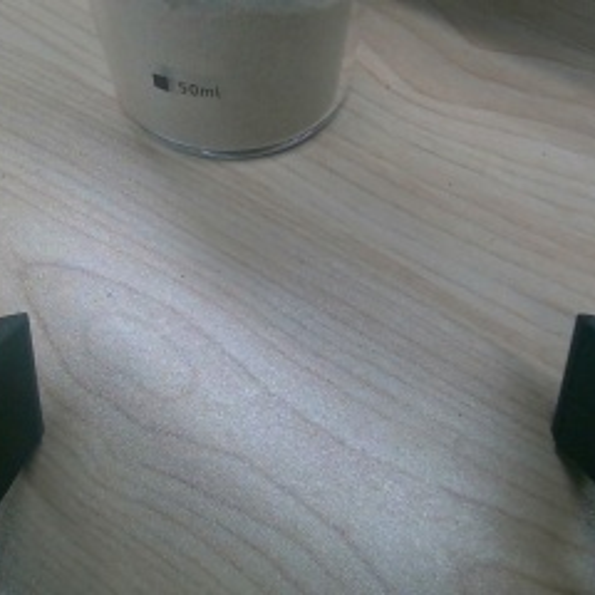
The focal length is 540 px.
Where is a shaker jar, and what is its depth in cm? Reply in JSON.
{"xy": [226, 68], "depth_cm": 10.1}
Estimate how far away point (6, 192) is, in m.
0.120
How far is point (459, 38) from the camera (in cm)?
14.0
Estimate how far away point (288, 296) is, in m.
0.107
